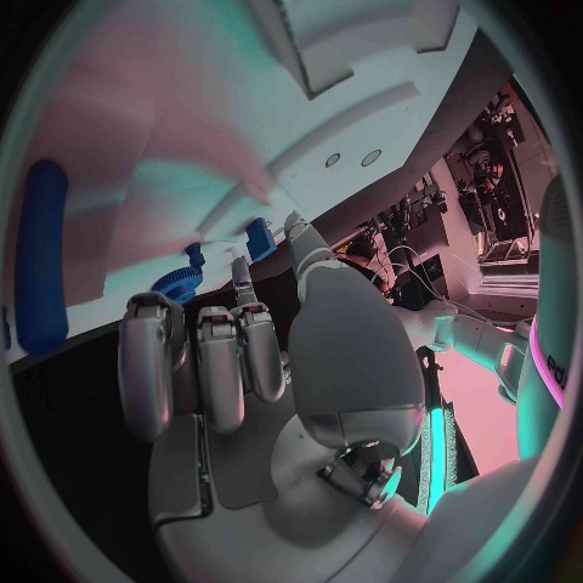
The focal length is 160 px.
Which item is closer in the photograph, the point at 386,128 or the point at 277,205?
the point at 386,128

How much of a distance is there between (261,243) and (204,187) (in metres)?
0.06

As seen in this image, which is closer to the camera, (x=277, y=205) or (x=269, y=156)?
(x=269, y=156)

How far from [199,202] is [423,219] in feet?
5.30

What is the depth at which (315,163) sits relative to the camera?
9.8 cm

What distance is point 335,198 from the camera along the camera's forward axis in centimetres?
19.1

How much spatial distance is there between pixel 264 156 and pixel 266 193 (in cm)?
3.2

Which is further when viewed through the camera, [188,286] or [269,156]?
[188,286]

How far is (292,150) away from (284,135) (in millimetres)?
13

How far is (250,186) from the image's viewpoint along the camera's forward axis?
0.315 ft

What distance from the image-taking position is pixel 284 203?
0.14m

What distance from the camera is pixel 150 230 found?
7.6cm

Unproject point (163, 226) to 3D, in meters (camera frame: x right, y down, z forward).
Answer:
(-0.077, -0.033, 0.082)

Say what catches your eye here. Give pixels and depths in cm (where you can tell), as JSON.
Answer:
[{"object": "long blue peg", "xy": [44, 254]}, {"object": "gear", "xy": [180, 281], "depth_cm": 14.6}]

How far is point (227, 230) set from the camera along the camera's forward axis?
0.12m

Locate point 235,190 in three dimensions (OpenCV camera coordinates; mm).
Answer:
(-33, -52, 94)

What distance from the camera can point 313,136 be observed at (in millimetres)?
81

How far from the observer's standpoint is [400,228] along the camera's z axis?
617 millimetres
